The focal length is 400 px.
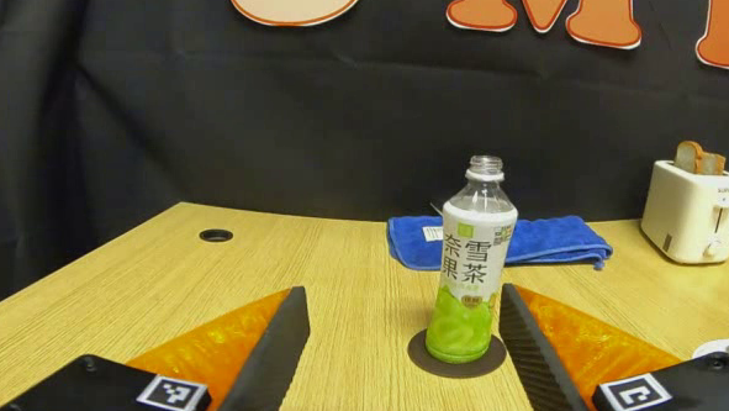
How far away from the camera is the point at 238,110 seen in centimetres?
20.8

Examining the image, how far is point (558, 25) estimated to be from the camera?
6.86 inches

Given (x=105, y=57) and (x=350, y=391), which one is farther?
(x=105, y=57)

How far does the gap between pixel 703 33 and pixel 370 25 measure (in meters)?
0.222

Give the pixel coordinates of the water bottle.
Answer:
(471, 262)

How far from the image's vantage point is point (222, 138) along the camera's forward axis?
0.701 feet

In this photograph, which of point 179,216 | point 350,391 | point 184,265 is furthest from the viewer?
point 179,216

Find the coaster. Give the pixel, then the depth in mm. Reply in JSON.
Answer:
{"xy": [461, 369], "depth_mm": 106}

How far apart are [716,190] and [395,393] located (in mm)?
174

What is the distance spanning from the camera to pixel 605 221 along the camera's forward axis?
22.2cm

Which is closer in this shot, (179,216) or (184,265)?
(184,265)

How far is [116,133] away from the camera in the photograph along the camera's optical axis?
0.212m

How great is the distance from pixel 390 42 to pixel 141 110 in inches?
6.14

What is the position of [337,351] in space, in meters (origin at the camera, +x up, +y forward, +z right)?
(-0.052, 0.116, -0.009)

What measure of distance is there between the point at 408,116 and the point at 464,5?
0.247ft

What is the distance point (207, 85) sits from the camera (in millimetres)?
203

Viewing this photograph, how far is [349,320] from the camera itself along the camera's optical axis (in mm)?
133

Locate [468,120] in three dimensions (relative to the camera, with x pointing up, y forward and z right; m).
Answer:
(0.051, 0.202, 0.056)

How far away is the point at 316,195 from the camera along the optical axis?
0.224 metres
